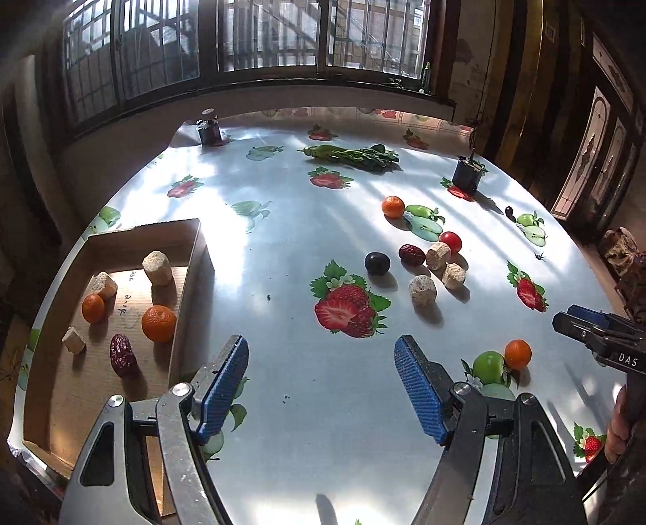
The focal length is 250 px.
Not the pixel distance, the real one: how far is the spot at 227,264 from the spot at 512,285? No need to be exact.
approximately 14 inches

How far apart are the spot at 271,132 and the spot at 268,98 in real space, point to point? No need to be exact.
approximately 26 inches

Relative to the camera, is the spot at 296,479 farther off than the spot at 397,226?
no

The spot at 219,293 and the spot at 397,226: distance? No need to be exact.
approximately 10 inches

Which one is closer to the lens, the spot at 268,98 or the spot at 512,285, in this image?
the spot at 512,285

